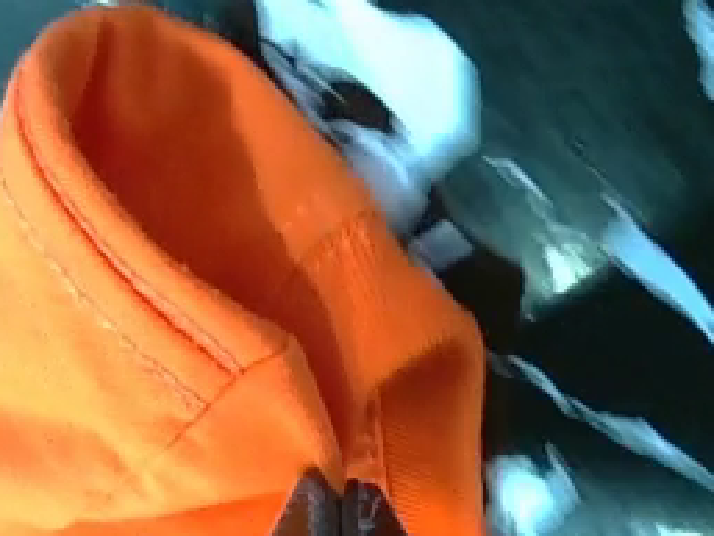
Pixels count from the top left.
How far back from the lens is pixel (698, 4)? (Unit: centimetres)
12.1
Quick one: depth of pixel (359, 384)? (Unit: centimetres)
14.0
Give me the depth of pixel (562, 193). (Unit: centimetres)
13.5
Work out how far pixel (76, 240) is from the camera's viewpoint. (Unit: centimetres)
14.7
